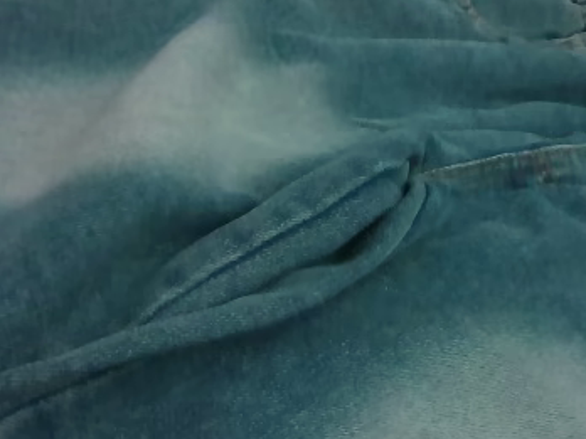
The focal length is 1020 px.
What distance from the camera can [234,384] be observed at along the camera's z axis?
0.276 meters

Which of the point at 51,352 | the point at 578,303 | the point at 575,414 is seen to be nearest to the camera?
the point at 51,352

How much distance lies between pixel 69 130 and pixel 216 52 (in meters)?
0.071

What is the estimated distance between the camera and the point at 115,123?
32.3 cm

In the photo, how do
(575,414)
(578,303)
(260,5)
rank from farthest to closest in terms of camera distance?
(260,5)
(578,303)
(575,414)

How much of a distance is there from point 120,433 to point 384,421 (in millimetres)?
78

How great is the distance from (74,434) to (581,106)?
12.47 inches

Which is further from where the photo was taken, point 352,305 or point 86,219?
point 352,305

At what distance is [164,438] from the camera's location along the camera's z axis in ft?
0.827

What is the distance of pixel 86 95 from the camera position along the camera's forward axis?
36.6cm

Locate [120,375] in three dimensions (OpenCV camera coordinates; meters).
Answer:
(-0.043, 0.039, 0.252)

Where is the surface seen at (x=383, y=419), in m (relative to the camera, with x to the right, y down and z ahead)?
(0.025, 0.056, 0.286)

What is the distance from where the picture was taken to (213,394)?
0.269 m

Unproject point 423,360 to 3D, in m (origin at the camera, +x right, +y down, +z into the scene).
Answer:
(0.040, 0.043, 0.312)

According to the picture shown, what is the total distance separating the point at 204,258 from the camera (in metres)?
0.288

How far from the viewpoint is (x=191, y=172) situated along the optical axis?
31.7 cm

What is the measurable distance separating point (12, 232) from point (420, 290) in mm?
134

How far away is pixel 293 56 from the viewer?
0.429 m

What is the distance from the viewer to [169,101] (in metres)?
0.341

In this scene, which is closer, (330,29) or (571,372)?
(571,372)

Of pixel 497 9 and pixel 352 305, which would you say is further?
pixel 497 9

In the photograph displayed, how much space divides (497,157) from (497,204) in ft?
0.068

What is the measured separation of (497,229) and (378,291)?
0.236 ft
